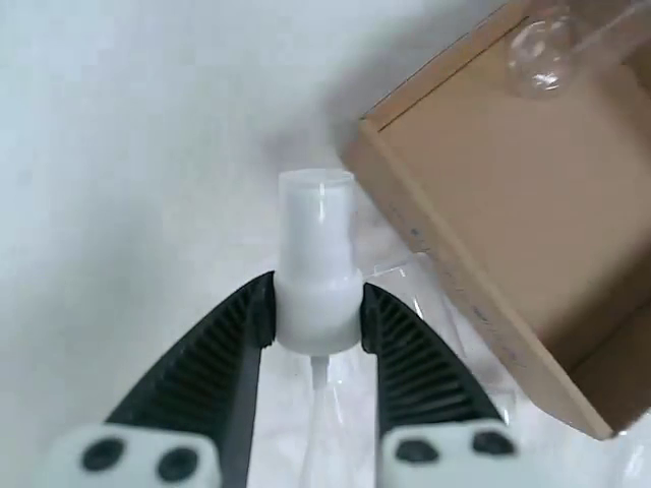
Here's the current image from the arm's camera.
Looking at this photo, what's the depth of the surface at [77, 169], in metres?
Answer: Around 0.218 metres.
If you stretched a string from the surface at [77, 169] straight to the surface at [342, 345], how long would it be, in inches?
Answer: ~6.5 inches
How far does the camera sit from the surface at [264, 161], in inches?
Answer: Estimated at 8.9 inches.
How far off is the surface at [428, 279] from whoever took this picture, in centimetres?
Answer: It's 23.9 centimetres away.
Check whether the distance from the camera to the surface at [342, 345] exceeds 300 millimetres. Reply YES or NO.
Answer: NO
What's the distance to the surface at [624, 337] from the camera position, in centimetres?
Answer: Estimated at 23.7 centimetres.
